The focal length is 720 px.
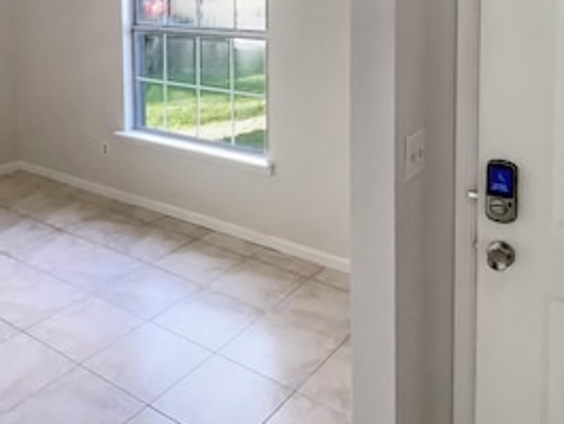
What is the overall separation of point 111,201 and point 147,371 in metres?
2.48

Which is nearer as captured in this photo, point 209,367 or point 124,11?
point 209,367

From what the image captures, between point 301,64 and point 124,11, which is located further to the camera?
point 124,11

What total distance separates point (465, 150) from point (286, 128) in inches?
96.1

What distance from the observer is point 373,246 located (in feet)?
5.98

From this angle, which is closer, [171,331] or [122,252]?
[171,331]

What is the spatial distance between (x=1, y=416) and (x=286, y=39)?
2.54 metres

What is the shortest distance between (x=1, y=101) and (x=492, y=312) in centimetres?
486

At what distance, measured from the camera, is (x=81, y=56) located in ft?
17.3

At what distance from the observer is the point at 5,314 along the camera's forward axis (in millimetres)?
3513

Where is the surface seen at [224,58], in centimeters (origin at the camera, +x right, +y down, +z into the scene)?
(-38, -100, 462)

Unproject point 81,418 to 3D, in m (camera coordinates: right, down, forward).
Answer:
(-0.77, 0.79, 2.69)

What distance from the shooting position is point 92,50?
5186 millimetres

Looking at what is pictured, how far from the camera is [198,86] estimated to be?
482 centimetres

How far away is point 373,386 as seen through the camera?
1.91m

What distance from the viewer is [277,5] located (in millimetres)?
4111

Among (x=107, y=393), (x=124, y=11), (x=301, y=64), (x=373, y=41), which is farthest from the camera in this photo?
(x=124, y=11)

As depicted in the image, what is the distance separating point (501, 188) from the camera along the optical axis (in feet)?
5.99

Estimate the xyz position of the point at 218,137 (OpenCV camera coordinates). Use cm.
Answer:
(-44, -50, 480)

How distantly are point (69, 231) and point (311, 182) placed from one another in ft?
5.53

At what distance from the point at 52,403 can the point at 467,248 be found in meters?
1.77

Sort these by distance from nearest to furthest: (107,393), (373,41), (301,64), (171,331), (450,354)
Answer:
(373,41), (450,354), (107,393), (171,331), (301,64)

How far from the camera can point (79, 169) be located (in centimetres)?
552
